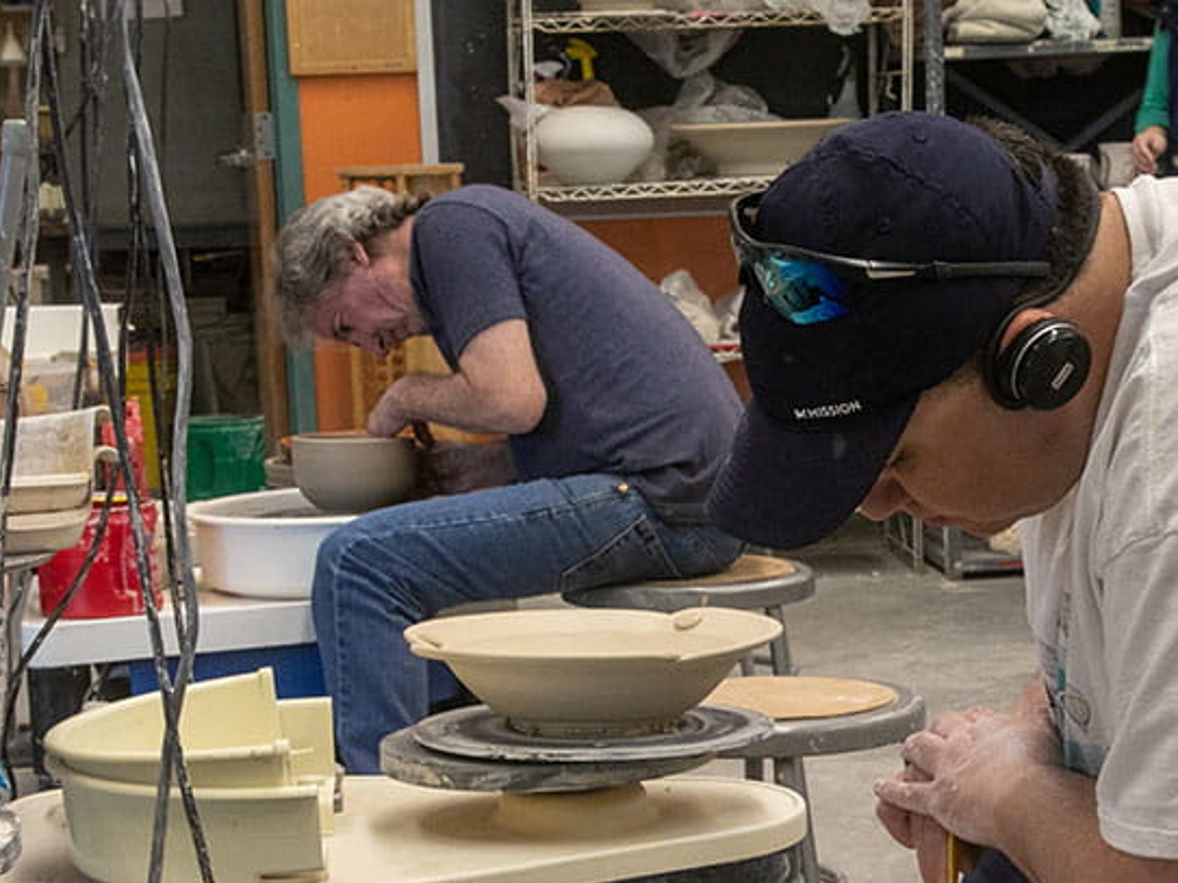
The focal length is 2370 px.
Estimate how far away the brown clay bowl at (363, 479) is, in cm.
419.1
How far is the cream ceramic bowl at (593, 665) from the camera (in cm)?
226.8
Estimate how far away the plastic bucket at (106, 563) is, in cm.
346.1
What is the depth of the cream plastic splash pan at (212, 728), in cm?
217.8
